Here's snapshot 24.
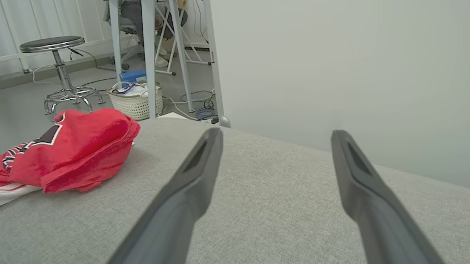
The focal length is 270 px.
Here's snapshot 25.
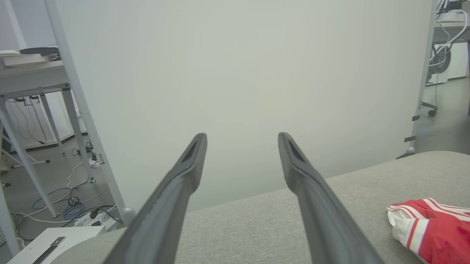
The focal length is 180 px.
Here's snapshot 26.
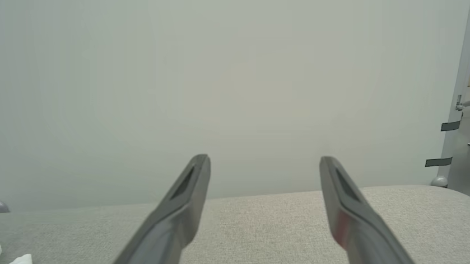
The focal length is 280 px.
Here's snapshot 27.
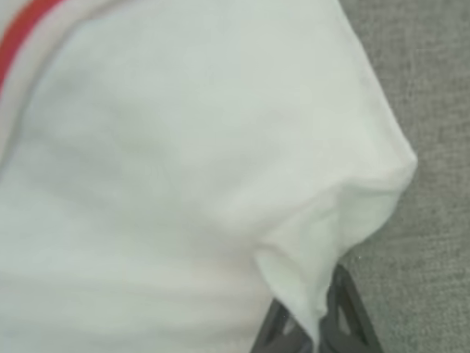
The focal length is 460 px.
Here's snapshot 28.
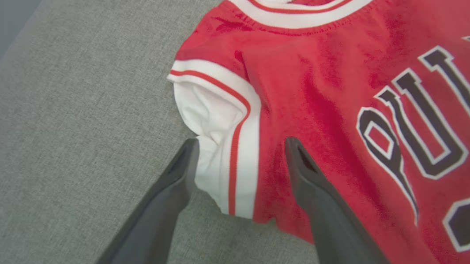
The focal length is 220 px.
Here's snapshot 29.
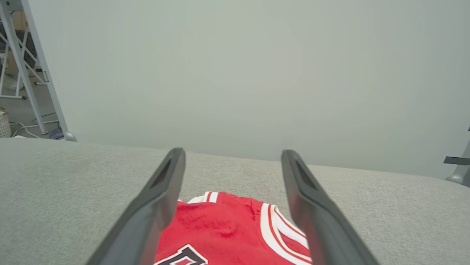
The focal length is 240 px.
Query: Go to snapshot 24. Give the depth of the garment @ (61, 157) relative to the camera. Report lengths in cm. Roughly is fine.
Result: 40cm
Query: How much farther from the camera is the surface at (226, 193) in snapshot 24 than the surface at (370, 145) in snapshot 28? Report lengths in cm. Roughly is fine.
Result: 24cm
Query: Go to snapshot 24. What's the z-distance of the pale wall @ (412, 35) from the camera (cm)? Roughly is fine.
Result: 47cm
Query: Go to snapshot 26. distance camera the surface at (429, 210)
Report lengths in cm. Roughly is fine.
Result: 37cm
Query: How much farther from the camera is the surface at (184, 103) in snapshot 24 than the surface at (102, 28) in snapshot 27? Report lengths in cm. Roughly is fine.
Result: 169cm
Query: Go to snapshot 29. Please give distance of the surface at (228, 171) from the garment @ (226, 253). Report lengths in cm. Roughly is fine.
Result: 19cm
